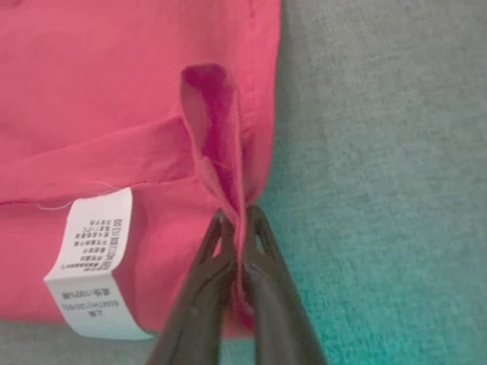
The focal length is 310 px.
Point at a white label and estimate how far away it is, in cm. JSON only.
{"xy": [79, 279], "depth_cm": 9.9}
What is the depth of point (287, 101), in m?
0.128
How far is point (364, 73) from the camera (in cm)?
12.4
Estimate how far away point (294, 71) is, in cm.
13.1
